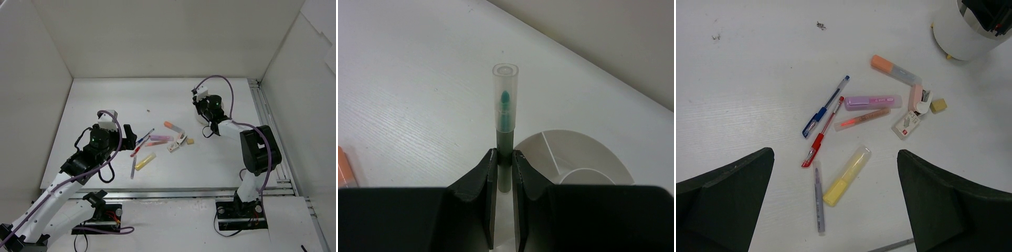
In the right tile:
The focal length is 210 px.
(1) How far forward, along the gripper's axis, is the blue pen seen at 825,107 from the tips of the jaws? Measure in centimetres.
Solution: 19 cm.
(2) Looking at this frame, should the TCP go left to align with the purple marker seen at 872,102?
Solution: No.
(3) From the wrist camera view, how far is the orange marker seen at 895,70 from the fingertips? Measure in centimetres.
Solution: 33 cm.
(4) How far in the gripper's pointing direction does the purple marker seen at 872,102 lie beyond the fingertips? Measure in centimetres.
Solution: 21 cm.
